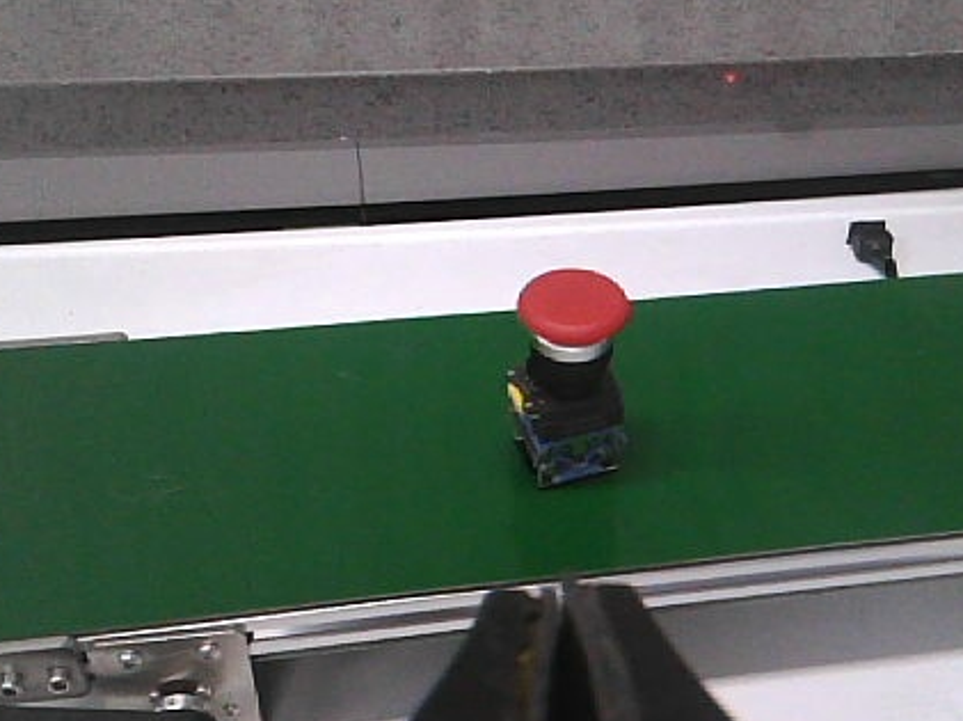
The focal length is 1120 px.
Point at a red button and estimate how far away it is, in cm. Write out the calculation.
Position in the image: (568, 305)
Endpoints: (518, 307), (632, 307)
Size in pixels = 632 − 518 = 114 px
Physical size ≈ 3.8 cm
Distance = focal length × physical size ÷ size in pixels = 1120 × 3.8 ÷ 114 = 37.3 cm
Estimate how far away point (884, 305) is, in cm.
49.6
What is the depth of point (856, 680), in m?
0.44
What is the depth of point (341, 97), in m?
0.60
